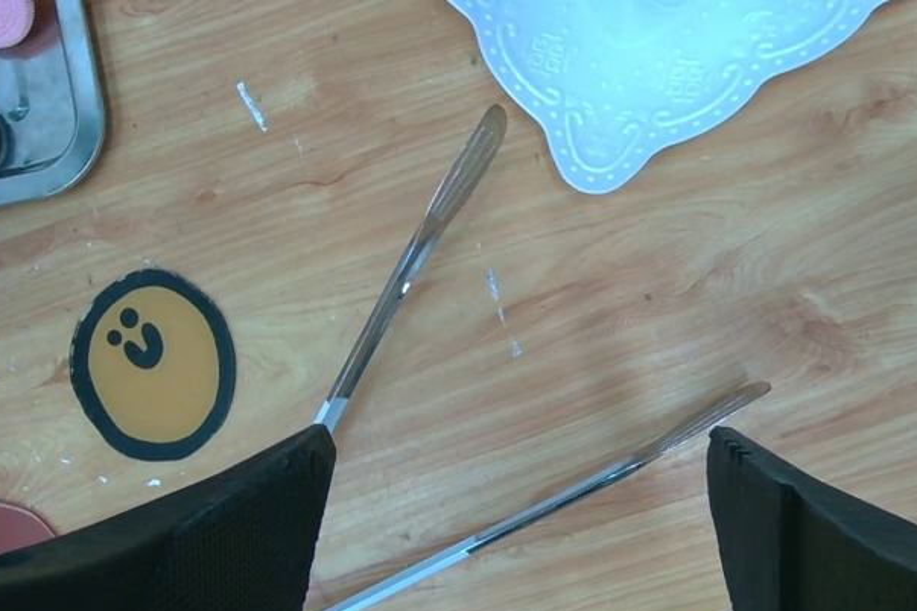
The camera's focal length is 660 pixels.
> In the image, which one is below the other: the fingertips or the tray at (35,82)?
the fingertips
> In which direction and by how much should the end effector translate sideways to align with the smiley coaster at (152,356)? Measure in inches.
7.3 inches to the left
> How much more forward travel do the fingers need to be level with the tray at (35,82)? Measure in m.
approx. 0.222 metres
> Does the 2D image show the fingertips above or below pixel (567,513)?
above
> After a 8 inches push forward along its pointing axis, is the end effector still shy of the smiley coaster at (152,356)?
no
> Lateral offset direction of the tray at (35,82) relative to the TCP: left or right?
left
